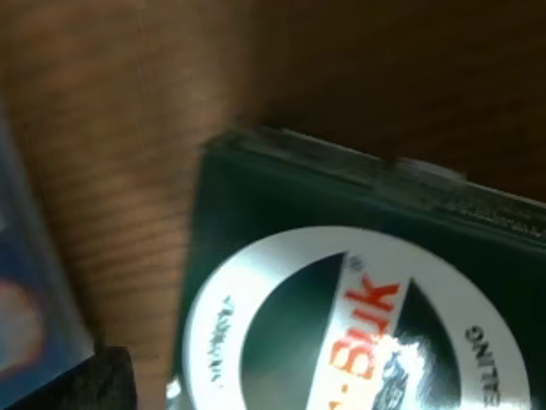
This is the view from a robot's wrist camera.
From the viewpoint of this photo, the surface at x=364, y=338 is 0.08 m away.
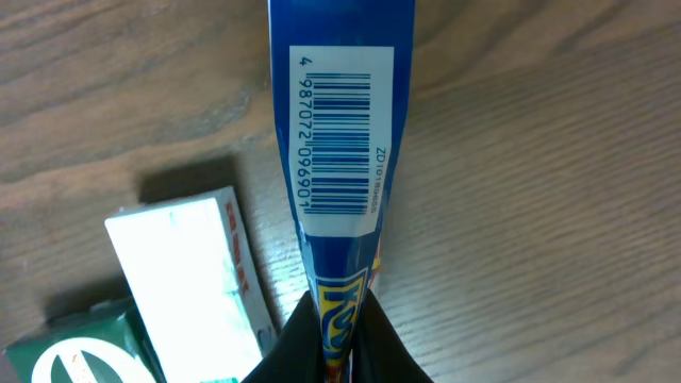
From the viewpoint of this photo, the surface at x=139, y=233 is 0.15 m away.
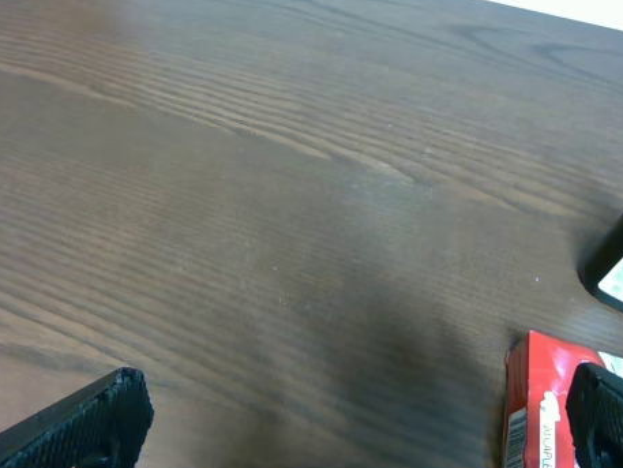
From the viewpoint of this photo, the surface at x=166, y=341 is 0.23 m away.
